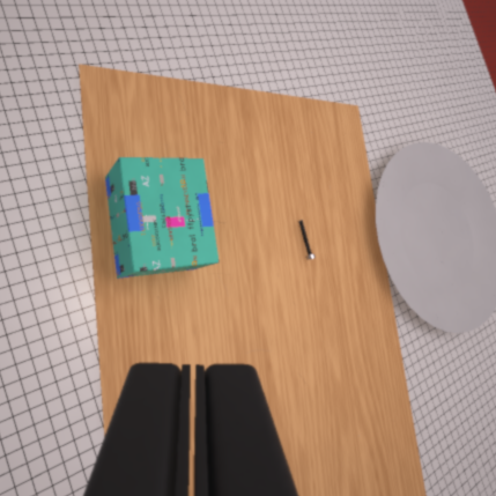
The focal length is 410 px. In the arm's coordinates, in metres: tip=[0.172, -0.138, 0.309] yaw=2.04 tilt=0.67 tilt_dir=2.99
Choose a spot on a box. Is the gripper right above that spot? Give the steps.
Box: at (160, 215)
Spot straight below the gripper: (47, 343)
Offset right in the image ≈ 0.071 m
Offset up in the image ≈ 0.100 m
Image right, in the arm's axes = (cos(yaw), sin(yaw)) = (cos(2.04), sin(2.04)) = (-0.452, 0.892)
Image up, in the arm's axes = (-sin(yaw), cos(yaw)) = (-0.892, -0.452)
Move = offset right · image right + offset up · image up = 0.071 · (-0.452, 0.892) + 0.100 · (-0.892, -0.452) = (-0.121, 0.018) m
New position = tip + move = (0.172, -0.138) + (-0.121, 0.018) = (0.051, -0.120) m
Length of the move = √((-0.121)² + 0.018²) = 0.122 m
Lined up (within 0.02 m)? 0.122 ≥ 0.02, so no
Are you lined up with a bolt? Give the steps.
Bolt: at (306, 242)
Spot straight below the gripper: (47, 343)
Offset right in the image ≈ 0.252 m
Offset up in the image ≈ 0.103 m
Image right, in the arm's axes = (cos(yaw), sin(yaw)) = (cos(2.04), sin(2.04)) = (-0.452, 0.892)
Image up, in the arm's axes = (-sin(yaw), cos(yaw)) = (-0.892, -0.452)
Move = offset right · image right + offset up · image up = 0.252 · (-0.452, 0.892) + 0.103 · (-0.892, -0.452) = (-0.206, 0.178) m
New position = tip + move = (0.172, -0.138) + (-0.206, 0.178) = (-0.034, 0.040) m
Length of the move = √((-0.206)² + 0.178²) = 0.272 m
Lined up (within 0.02 m)? 0.272 ≥ 0.02, so no
